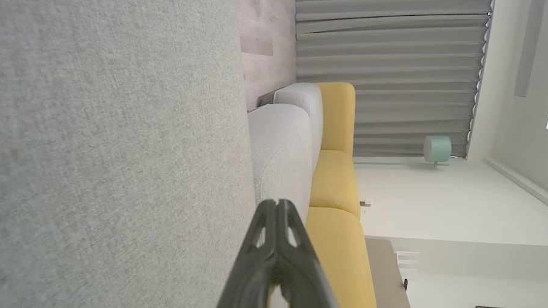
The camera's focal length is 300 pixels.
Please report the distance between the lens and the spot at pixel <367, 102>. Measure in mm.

3533 mm.

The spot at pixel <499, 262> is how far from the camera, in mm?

1831 mm.

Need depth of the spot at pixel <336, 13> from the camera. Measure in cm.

334.0 cm.

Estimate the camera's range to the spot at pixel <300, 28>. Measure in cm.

344.2 cm.

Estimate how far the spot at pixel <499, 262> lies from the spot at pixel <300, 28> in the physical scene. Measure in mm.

2903 mm.

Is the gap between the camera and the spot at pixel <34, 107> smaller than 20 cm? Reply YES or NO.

YES.

